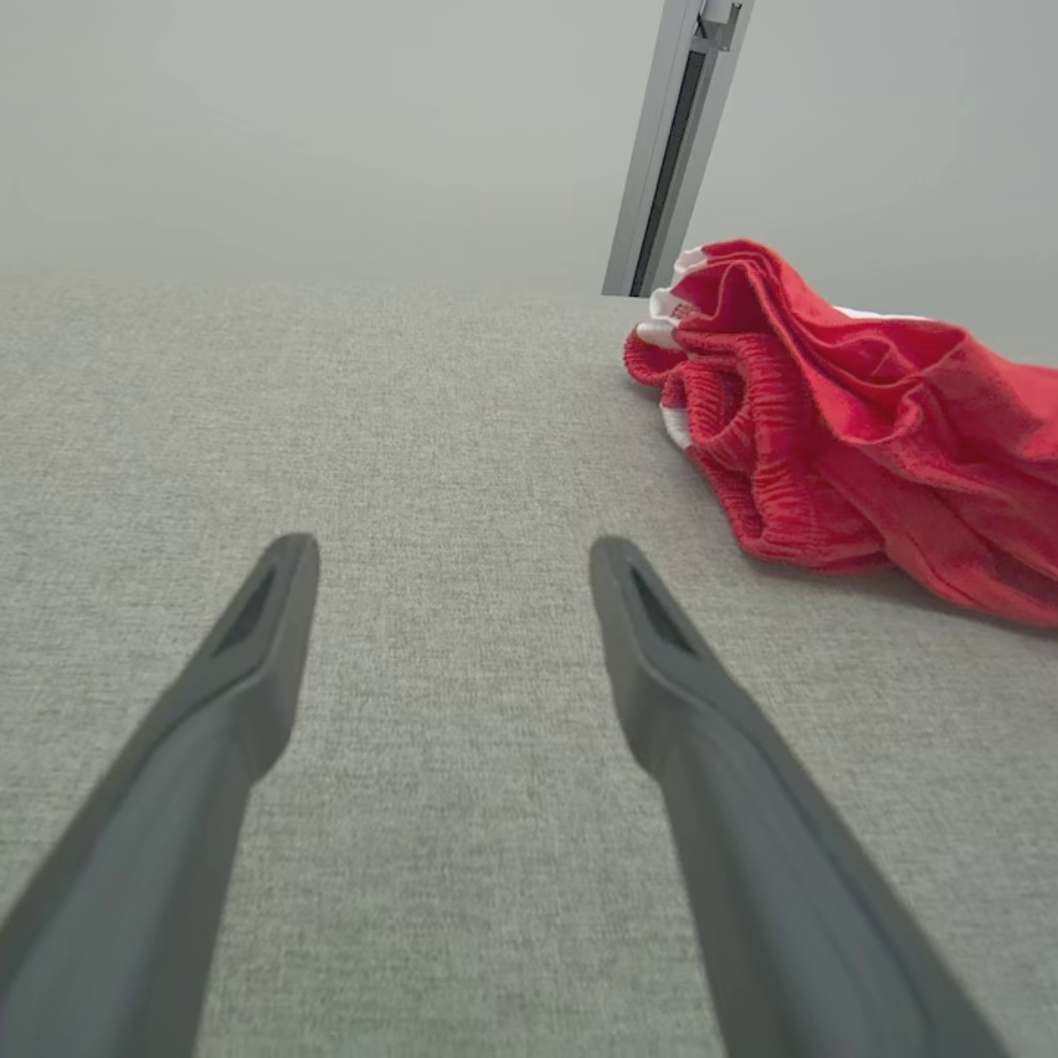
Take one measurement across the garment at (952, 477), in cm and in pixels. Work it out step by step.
True size ≈ 6.4 cm
Opposite edges: (914, 579), (998, 356)
Apparent size = √((998 − 914)² + (579 − 356)²) = 238 px
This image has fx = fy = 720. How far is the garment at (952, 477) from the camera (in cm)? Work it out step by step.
Depth = focal length × true size / apparent size = 720 × 6.4 / 238 = 19.4 cm
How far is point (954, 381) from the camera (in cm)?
17.5
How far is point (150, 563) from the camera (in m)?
0.199
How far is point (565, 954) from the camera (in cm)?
13.6
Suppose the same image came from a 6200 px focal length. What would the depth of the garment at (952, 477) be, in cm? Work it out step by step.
Depth = focal length × true size / apparent size = 6200 × 6.4 / 238 = 166.7 cm
